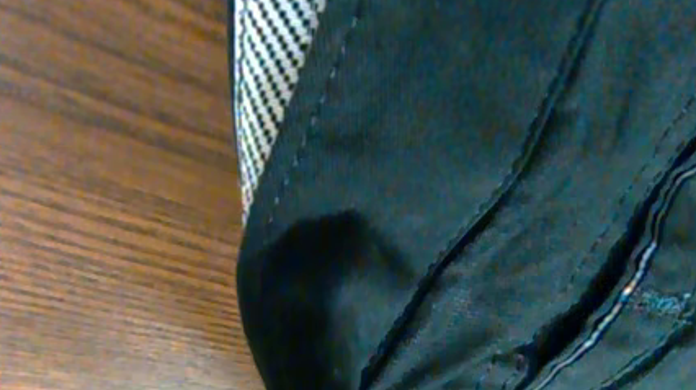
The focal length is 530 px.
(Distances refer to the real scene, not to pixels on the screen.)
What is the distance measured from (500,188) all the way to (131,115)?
7.9 cm

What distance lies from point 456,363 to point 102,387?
0.083 metres

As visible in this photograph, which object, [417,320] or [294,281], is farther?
[417,320]

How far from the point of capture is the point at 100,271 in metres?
0.094

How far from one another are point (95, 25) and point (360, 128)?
4.7 cm

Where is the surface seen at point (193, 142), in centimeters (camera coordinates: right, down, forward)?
(-2.7, -0.9, 9.2)

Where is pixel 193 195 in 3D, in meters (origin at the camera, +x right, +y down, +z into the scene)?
(-0.028, 0.000, 0.096)

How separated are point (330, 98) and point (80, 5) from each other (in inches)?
1.64

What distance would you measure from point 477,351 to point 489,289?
0.058 feet

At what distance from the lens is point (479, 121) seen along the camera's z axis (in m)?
0.114

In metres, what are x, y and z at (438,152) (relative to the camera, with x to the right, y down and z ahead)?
(0.018, -0.009, 0.111)

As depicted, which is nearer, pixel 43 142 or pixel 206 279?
pixel 43 142

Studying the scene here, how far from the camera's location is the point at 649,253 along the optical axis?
0.508 ft

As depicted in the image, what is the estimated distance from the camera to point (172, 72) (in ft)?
0.282

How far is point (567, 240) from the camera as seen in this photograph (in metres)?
0.138

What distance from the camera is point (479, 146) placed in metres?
0.116

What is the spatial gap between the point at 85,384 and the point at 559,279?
11.7 cm

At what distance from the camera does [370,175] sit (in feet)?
0.343

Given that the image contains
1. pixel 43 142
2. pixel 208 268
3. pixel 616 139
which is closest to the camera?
pixel 43 142

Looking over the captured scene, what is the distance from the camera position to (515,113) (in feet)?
0.383

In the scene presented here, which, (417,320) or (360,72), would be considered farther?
(417,320)

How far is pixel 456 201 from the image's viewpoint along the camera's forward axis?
0.118 metres

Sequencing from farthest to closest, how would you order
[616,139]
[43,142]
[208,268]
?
1. [616,139]
2. [208,268]
3. [43,142]
